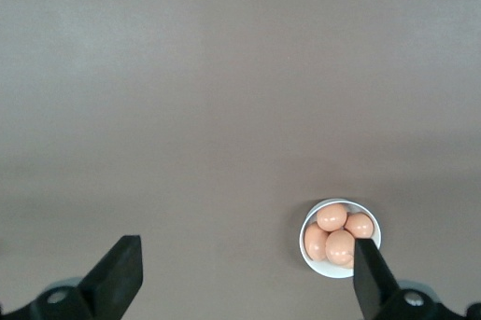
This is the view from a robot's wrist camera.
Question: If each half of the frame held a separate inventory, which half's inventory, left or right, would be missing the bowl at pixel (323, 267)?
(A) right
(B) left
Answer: (B) left

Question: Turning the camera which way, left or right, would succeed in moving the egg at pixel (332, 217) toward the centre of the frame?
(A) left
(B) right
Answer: (B) right

